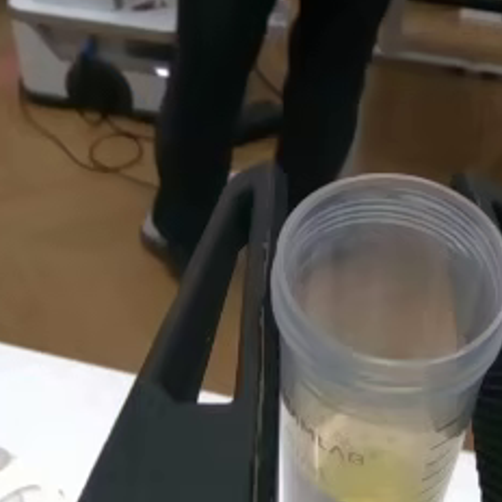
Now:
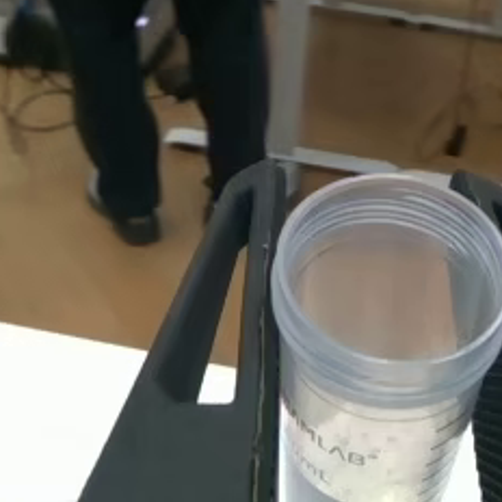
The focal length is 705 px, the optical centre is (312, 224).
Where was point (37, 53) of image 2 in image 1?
[98, 96]
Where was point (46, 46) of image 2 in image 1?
[107, 90]
